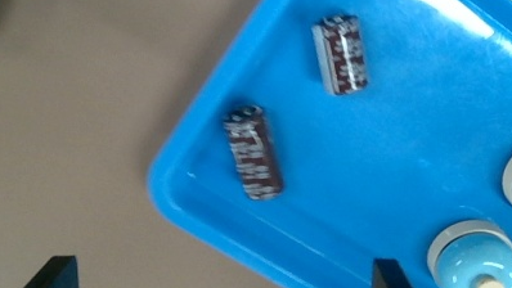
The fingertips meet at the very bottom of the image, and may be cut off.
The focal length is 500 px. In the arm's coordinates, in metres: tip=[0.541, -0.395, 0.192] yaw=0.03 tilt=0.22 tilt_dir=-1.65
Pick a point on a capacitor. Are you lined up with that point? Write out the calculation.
Capacitor: at (245, 124)
Going straight down, the gripper lands at: (247, 104)
Gap right in the picture ≈ -0.001 m
Gap up in the picture ≈ -0.008 m
Picture right, in the arm's axes = (cos(yaw), sin(yaw)) = (cos(0.03), sin(0.03)) = (1.000, 0.030)
Picture up, in the arm's axes = (-sin(yaw), cos(yaw)) = (-0.030, 1.000)
Move = gap right × picture right + gap up × picture up = -0.001 × (1.000, 0.030) + (-0.008) × (-0.030, 1.000) = (-0.001, -0.008) m
Target = tip + move = (0.541, -0.395) + (-0.001, -0.008) = (0.540, -0.403) m
Distance to move = √((-0.001)² + (-0.008)²) = 0.008 m
Lined up (within 0.02 m)? 0.008 < 0.02, so yes
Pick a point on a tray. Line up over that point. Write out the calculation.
Tray: at (481, 68)
Going straight down, the gripper lands at: (247, 104)
Gap right in the picture ≈ 0.161 m
Gap up in the picture ≈ 0.020 m
Picture right, in the arm's axes = (cos(yaw), sin(yaw)) = (cos(0.03), sin(0.03)) = (1.000, 0.030)
Picture up, in the arm's axes = (-sin(yaw), cos(yaw)) = (-0.030, 1.000)
Move = gap right × picture right + gap up × picture up = 0.161 × (1.000, 0.030) + 0.020 × (-0.030, 1.000) = (0.160, 0.025) m
Target = tip + move = (0.541, -0.395) + (0.160, 0.025) = (0.701, -0.370) m
Distance to move = √(0.160² + 0.025²) = 0.162 m
Lined up to begin with (within 0.02 m)? 0.162 ≥ 0.02, so no
